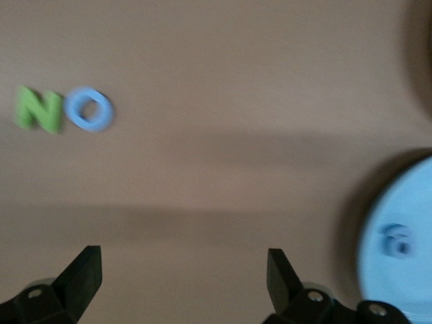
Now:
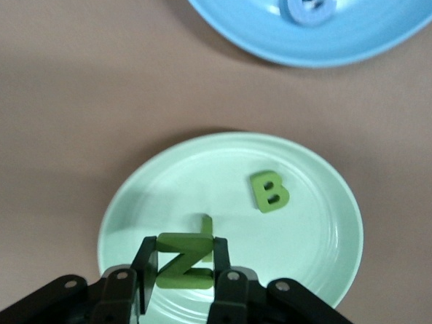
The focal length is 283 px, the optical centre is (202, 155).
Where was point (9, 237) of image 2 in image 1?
out of view
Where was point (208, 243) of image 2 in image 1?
moved
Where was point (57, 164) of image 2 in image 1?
out of view
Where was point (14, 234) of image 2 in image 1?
out of view
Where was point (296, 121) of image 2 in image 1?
out of view
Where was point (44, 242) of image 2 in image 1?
out of view
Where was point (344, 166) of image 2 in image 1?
out of view
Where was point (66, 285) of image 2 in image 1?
on the gripper
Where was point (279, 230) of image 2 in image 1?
out of view
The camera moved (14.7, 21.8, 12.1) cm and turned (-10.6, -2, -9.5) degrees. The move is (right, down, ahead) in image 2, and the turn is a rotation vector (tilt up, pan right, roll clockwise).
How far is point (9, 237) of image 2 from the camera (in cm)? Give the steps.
Match in image 1: out of view, so can't triangulate
Estimated depth ≈ 22.9 cm
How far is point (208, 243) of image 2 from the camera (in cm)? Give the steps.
Match in image 1: it moved, so can't triangulate
Estimated depth ≈ 14.7 cm
